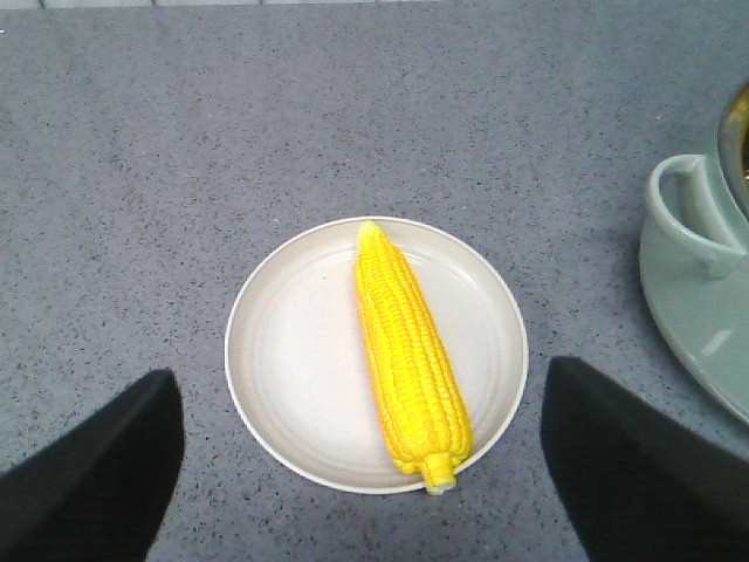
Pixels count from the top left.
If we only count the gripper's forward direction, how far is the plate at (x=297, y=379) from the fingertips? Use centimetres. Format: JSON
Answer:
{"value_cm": 22.3}
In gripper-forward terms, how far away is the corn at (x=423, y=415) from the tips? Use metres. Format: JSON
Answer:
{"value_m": 0.163}
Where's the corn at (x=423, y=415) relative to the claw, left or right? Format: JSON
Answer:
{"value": "right"}
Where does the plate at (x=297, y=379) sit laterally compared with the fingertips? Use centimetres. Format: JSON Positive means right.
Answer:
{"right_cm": -3.7}
